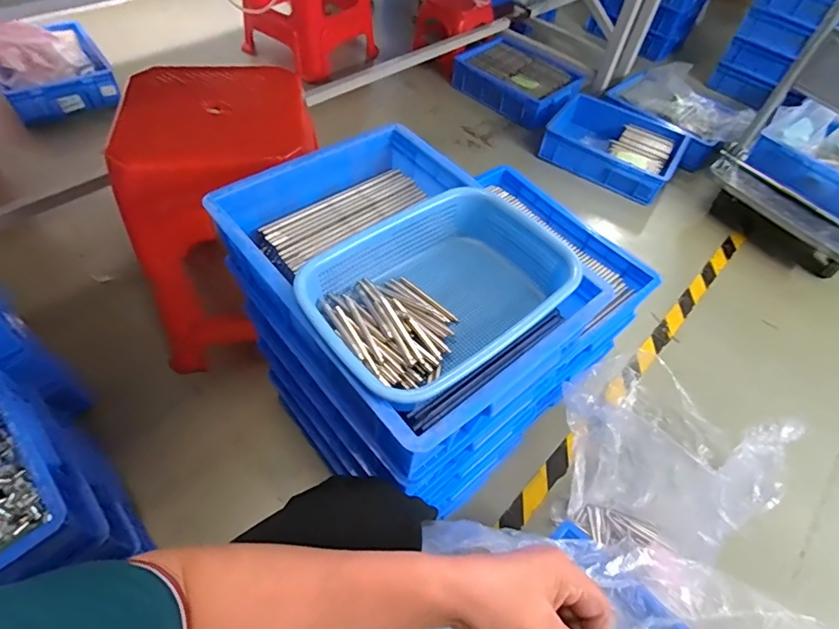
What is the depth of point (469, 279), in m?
0.487
